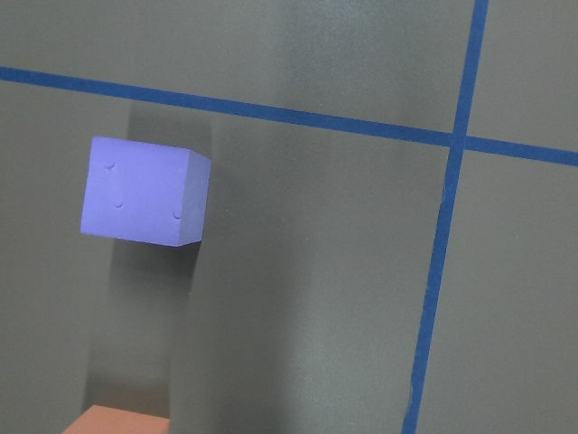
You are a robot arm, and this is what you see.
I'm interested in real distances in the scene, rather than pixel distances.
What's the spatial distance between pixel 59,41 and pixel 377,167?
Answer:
25.7 centimeters
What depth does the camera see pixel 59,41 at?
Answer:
31.2 centimeters
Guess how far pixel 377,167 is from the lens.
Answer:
30.8 centimeters
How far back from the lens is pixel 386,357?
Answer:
31.1 centimeters
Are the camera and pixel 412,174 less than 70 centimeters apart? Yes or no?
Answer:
Yes
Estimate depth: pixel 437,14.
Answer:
30.5 centimeters
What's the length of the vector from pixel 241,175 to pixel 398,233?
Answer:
12.4 centimeters
